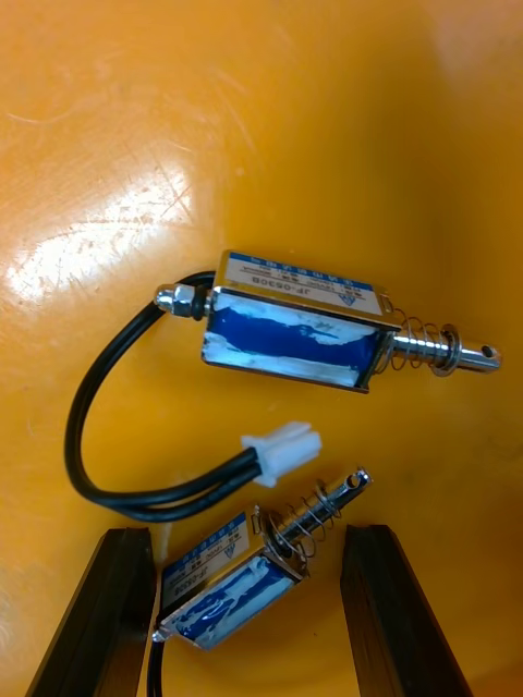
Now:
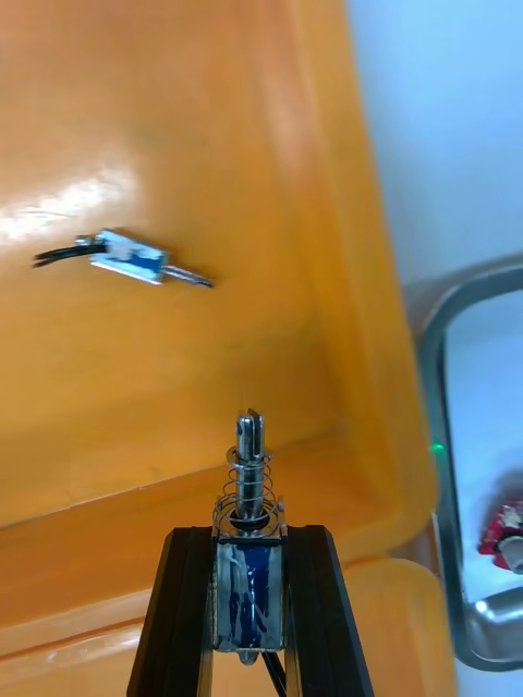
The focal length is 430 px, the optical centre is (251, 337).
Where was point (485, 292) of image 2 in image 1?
out of view
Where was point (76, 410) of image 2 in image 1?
hidden
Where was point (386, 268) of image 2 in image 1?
out of view
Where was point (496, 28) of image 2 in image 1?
out of view
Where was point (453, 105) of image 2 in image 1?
out of view
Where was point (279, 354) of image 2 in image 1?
out of view
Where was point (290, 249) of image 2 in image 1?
out of view
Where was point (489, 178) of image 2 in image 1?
out of view
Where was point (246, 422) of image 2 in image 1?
moved
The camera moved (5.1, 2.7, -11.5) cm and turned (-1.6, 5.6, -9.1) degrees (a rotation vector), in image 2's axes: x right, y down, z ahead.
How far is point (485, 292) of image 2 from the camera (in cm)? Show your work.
In image 1: out of view, so can't triangulate
Depth ~ 18.6 cm
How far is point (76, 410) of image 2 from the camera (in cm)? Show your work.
In image 1: hidden, so can't triangulate
Depth ~ 22.0 cm
